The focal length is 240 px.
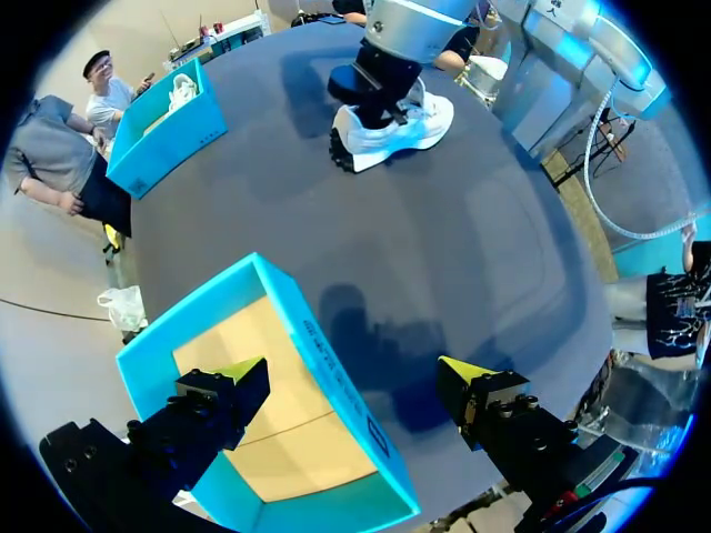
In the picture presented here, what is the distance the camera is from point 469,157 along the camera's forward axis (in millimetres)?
416

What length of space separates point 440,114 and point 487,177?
0.161 metres

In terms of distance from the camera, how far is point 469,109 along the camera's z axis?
0.452m

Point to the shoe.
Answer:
(393, 127)

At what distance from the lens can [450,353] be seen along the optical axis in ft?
1.113

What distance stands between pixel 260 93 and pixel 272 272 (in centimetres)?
55.2

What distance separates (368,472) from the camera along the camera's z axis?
0.954ft

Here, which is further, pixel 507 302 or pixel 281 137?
pixel 281 137

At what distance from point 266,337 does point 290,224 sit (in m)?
0.188

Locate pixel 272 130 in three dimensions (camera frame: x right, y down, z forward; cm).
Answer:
(-17.8, -31.1, 42.9)

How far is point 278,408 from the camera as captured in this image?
317mm

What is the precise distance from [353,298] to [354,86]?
30.8 cm

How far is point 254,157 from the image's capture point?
0.413m

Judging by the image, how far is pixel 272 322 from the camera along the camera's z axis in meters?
0.344

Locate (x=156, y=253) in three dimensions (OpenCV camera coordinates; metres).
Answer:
(-0.425, -0.039, 0.373)

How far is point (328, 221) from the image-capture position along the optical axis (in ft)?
1.255

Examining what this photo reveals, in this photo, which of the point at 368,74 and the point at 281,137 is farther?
the point at 281,137
